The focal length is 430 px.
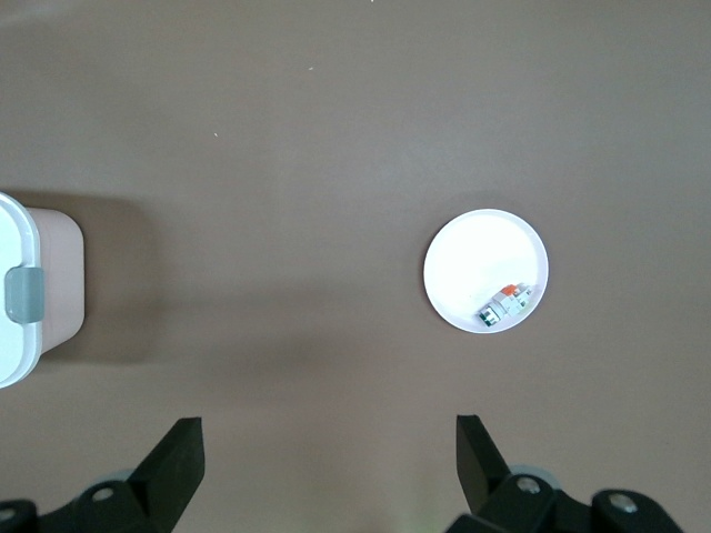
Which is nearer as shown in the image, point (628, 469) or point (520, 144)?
point (520, 144)

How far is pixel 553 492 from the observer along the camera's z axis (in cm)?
10.2

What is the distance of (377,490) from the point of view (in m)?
0.688

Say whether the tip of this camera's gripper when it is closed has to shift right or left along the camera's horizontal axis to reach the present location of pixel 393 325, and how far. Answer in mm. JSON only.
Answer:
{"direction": "right", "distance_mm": 65}

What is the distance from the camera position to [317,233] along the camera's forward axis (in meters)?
0.644

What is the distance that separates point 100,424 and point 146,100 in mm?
506

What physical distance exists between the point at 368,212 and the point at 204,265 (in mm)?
259

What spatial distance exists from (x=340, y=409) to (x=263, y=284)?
0.228m

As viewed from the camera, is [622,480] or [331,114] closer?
[331,114]

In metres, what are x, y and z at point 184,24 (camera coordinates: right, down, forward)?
(-0.248, -0.349, 0.611)

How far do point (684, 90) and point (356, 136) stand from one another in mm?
484

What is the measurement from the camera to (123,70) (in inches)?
24.31

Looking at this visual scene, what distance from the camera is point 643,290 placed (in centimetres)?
65.4

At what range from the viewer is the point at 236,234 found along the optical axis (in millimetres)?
644

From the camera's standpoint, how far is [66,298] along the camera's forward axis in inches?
23.16

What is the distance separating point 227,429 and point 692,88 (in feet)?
2.846

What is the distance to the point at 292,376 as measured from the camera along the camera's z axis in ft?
2.190

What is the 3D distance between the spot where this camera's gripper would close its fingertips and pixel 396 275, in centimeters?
49.4

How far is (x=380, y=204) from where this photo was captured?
2.098 feet

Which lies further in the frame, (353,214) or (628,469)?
(628,469)

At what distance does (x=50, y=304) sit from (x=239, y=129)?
344mm

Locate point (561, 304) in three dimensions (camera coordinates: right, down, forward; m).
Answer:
(0.312, 0.056, 0.656)

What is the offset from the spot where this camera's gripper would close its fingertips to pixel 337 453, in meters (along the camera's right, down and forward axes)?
(-0.022, 0.235, 0.517)

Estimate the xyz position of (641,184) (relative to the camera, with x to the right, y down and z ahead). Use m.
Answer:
(0.423, -0.125, 0.636)

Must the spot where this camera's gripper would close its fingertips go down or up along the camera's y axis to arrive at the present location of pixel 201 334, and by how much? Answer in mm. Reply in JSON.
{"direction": "down", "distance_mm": 43}
